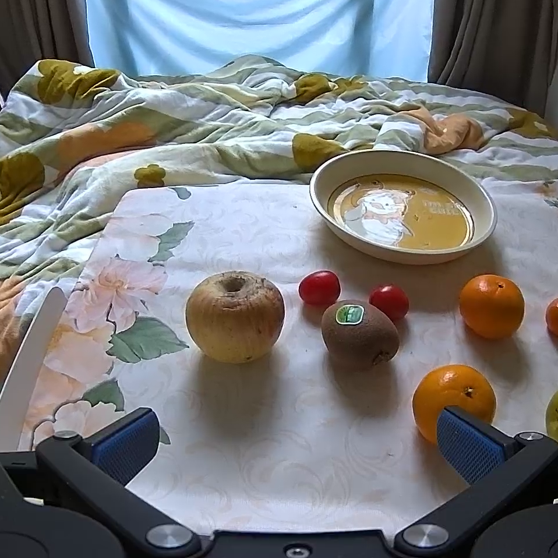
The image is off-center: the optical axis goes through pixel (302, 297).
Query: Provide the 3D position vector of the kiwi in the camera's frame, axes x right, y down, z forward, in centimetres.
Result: 4.3, 1.8, 30.0
